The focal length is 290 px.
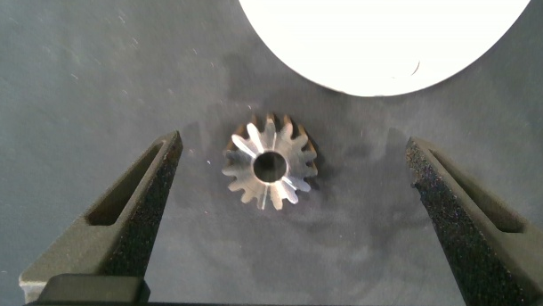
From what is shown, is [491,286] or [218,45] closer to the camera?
[491,286]

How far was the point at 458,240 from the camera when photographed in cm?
8.7

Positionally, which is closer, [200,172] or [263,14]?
[263,14]

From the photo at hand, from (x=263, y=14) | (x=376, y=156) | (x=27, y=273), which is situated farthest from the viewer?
(x=376, y=156)

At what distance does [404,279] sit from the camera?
0.18 meters

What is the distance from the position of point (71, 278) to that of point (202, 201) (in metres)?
0.10

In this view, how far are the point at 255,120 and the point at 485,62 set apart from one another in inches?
4.54

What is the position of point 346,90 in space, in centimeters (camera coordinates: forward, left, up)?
(13.7, -3.6, 3.0)

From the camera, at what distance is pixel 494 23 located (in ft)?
0.42

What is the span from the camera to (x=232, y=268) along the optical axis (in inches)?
6.85

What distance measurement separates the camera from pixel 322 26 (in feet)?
0.42

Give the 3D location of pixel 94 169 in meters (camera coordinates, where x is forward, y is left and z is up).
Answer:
(0.153, 0.095, -0.009)

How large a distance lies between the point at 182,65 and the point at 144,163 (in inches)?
2.31

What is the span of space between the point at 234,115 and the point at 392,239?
11.5 cm

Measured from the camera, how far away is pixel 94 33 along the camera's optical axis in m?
0.13

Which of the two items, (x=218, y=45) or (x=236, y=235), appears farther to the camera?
(x=236, y=235)

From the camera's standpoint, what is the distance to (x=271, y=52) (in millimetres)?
136

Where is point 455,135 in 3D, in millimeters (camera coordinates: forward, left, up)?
(150, -96, 9)

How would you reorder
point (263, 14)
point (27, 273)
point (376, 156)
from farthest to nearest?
point (376, 156)
point (263, 14)
point (27, 273)

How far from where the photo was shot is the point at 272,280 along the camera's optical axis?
17.7 cm

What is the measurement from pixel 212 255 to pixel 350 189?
3.51 inches

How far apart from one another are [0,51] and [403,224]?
0.739 feet

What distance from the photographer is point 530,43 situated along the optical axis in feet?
0.45
